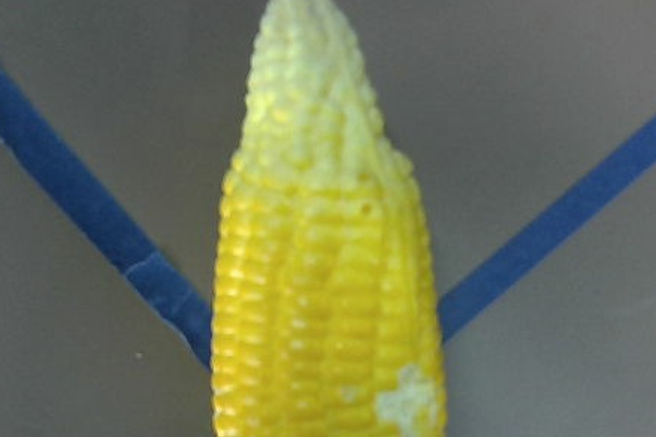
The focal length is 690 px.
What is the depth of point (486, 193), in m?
0.16
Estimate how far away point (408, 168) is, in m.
0.12
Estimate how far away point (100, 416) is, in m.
0.15
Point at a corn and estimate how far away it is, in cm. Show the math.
Position in the image: (330, 395)
Opposite edges: (214, 305), (434, 305)
Span in pixels = 434 - 214 = 220 px
Real span: about 3.9 cm
Distance from the camera = focal length * real span / span in pixels = 690 * 3.9 / 220 = 12.2 cm
